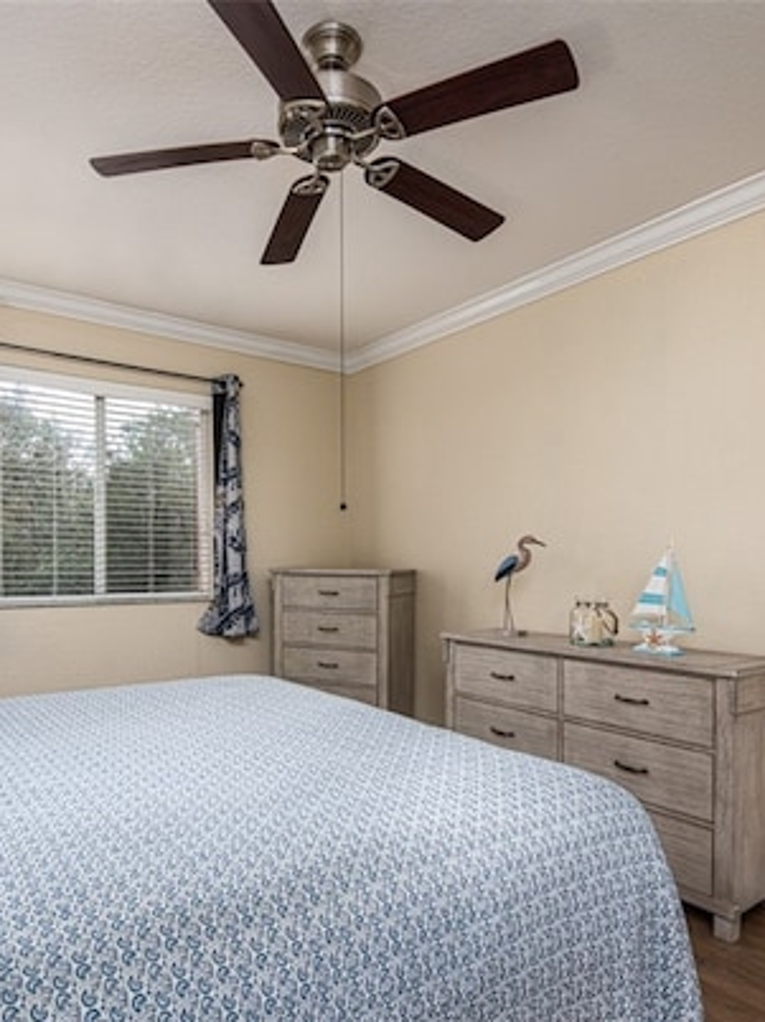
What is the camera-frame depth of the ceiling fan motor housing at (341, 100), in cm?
178.3
